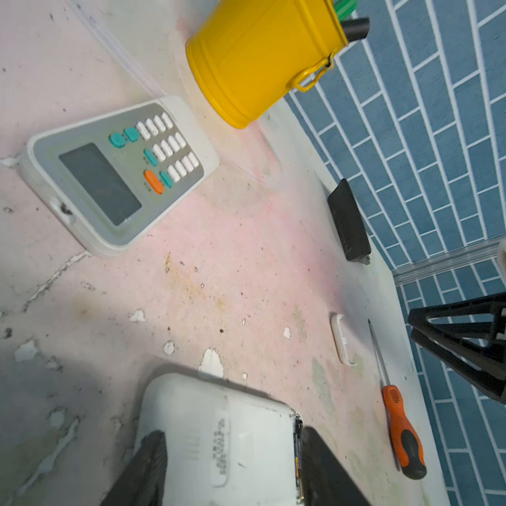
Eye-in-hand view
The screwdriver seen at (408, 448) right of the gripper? yes
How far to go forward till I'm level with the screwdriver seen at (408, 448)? about 16.2 cm
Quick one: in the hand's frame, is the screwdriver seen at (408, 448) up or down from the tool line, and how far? down: 24.9 cm
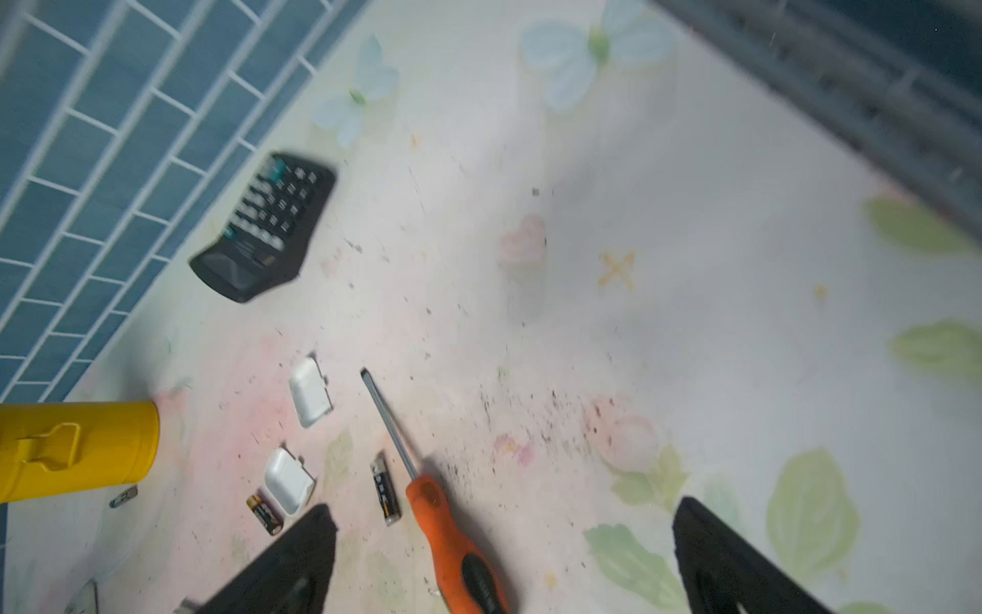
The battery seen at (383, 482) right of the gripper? no
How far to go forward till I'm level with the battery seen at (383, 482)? about 11.7 cm
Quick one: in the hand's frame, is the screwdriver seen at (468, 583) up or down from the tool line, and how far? down: 12.4 cm
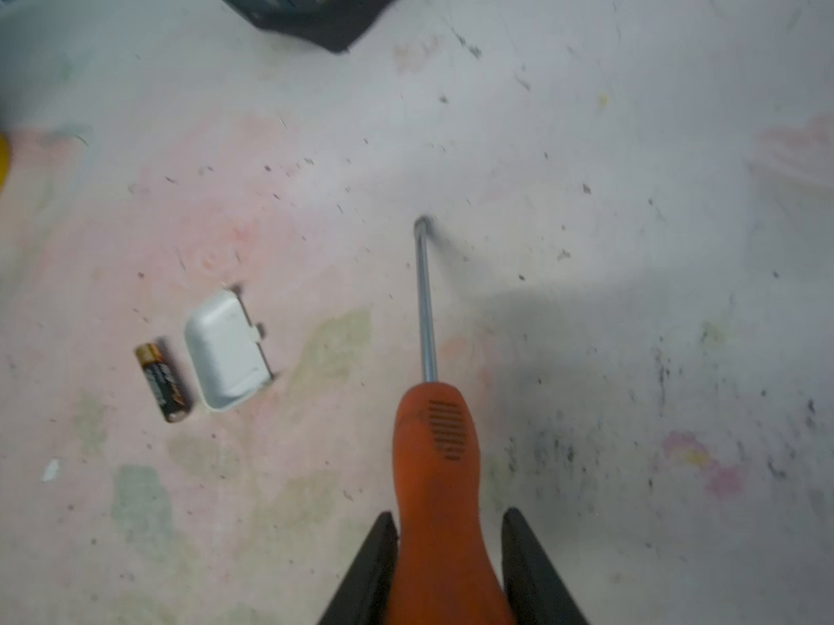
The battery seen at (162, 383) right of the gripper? no
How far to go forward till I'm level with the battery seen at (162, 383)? about 8.6 cm
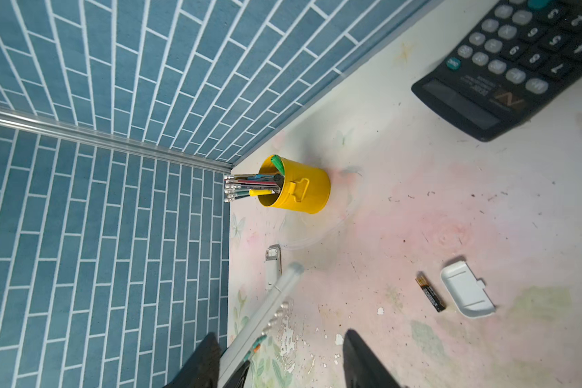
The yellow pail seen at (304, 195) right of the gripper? yes
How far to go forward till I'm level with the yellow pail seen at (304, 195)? about 32.7 cm
